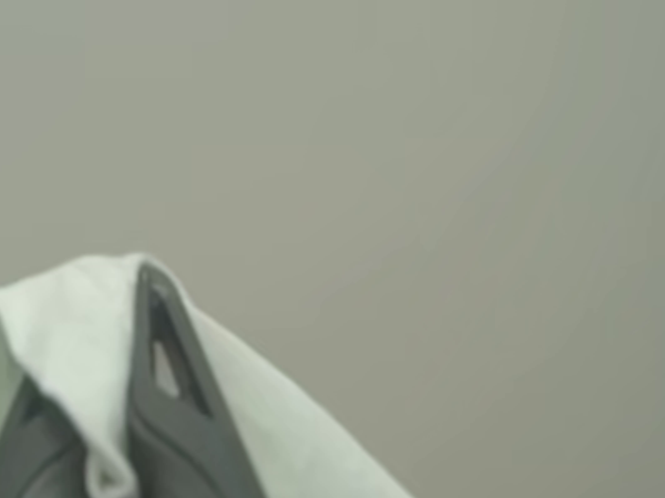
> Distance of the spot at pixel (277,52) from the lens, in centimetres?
44.6 centimetres.
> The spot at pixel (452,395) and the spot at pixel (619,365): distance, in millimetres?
130 millimetres.
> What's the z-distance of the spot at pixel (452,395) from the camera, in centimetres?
48.7 centimetres.
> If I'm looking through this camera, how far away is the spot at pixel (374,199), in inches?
19.3 inches.
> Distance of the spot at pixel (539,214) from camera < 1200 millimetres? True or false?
True.
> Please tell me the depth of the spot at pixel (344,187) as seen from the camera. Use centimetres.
47.7 centimetres.
